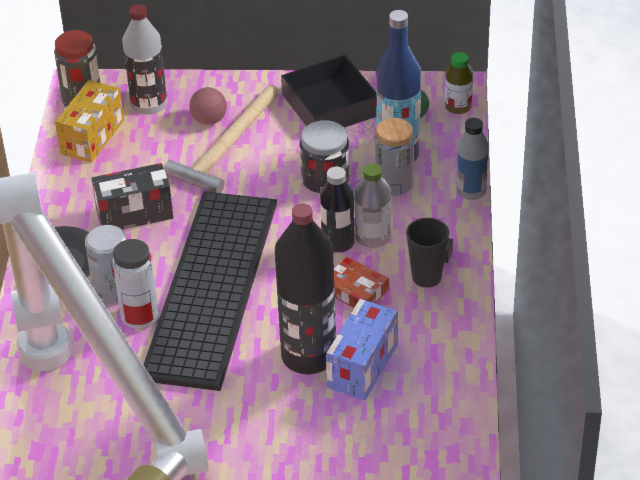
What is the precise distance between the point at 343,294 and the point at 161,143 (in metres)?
0.519

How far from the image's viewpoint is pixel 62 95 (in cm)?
329.0

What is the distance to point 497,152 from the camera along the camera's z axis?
165.25 inches

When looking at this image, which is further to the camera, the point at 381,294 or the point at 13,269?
the point at 381,294

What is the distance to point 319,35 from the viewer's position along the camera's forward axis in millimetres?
3517

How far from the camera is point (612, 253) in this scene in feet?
12.950

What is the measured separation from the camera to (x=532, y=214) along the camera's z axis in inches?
127.62

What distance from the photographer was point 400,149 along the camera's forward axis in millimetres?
3038

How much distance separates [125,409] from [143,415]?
0.168 meters

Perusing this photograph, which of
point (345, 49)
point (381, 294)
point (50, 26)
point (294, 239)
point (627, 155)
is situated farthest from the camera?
point (50, 26)

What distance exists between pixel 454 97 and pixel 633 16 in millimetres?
1457

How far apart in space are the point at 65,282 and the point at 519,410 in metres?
1.273

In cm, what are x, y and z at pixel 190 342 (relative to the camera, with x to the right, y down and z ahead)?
(-20.5, 16.2, 285.8)

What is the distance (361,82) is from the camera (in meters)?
3.290

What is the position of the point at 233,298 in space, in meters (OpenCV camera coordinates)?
(-0.140, 0.095, 2.925)

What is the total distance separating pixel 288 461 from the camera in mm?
2700

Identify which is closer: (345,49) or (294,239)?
(294,239)

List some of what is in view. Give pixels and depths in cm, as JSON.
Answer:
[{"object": "box", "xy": [89, 121], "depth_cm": 316.1}]
